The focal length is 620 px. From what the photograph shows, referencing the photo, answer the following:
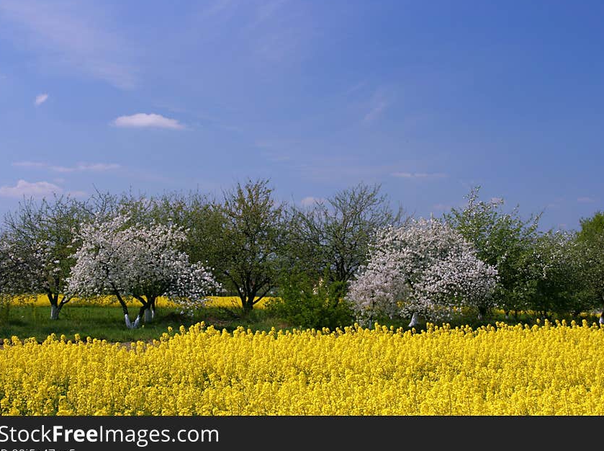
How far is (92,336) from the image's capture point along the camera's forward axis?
2075 centimetres

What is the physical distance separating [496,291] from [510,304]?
0.97 metres

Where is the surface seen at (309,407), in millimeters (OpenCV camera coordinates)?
(105, 2645, 8936)

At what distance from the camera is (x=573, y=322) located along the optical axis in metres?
19.1

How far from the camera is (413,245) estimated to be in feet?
84.3

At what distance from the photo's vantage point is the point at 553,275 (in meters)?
28.6

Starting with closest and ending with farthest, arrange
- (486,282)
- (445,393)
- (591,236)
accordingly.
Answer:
(445,393)
(486,282)
(591,236)

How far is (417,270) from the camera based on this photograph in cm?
2503

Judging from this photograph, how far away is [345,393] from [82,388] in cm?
454

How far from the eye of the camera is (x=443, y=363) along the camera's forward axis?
13.0m

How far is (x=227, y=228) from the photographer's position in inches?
1196

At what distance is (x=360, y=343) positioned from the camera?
15.2 m

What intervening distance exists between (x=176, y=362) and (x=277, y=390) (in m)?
3.31

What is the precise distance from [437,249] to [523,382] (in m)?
14.5

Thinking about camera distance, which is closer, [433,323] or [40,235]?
[433,323]

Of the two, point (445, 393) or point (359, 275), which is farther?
point (359, 275)

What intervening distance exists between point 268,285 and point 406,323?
25.6 feet

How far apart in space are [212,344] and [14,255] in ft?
43.8

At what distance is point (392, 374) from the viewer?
40.5 feet

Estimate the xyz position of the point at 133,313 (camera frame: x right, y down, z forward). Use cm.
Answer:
(-810, 424, 2961)

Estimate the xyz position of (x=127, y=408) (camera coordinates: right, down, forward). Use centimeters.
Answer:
(-285, 298, 1004)
